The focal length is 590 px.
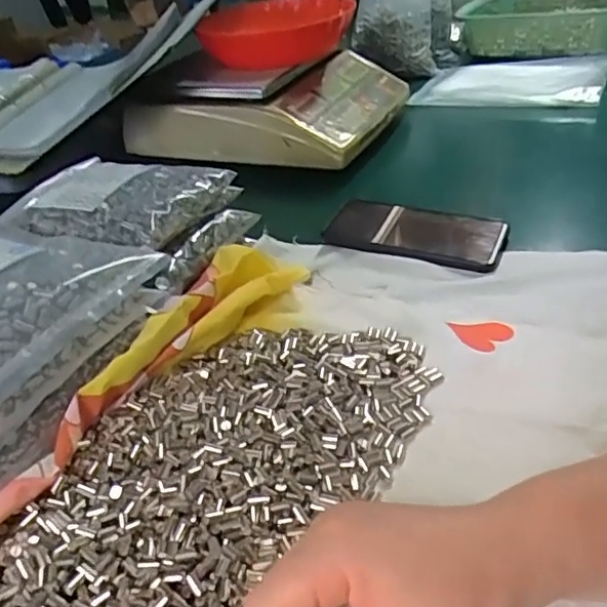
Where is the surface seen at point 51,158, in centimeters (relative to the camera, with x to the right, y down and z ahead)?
(-33.0, -19.0, 77.7)

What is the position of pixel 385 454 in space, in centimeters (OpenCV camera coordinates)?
(5.0, 9.2, 36.0)

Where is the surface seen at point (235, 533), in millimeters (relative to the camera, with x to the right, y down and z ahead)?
(-36, 123, 316)

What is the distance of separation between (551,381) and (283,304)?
219mm

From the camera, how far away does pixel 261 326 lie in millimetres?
486

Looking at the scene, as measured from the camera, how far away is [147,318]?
43.1 cm

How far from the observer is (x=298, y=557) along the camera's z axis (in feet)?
0.695

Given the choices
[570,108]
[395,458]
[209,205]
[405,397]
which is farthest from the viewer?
[570,108]

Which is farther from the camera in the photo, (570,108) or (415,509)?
(570,108)

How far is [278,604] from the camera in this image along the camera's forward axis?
20.4cm

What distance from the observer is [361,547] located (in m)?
0.213

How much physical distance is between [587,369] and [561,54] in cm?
73.3

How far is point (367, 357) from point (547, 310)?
0.476 feet

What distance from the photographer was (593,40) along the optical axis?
912mm

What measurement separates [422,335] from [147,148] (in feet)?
1.699

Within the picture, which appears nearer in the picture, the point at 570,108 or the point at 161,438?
the point at 161,438

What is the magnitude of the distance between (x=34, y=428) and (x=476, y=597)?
280 millimetres

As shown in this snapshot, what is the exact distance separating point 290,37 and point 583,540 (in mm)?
723

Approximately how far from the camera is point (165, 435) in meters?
0.371

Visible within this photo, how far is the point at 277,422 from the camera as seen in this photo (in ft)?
1.238

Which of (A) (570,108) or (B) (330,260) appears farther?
(A) (570,108)

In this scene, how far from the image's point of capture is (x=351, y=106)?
0.760 meters

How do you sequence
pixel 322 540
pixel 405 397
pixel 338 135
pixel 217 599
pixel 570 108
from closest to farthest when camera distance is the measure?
pixel 322 540 → pixel 217 599 → pixel 405 397 → pixel 338 135 → pixel 570 108
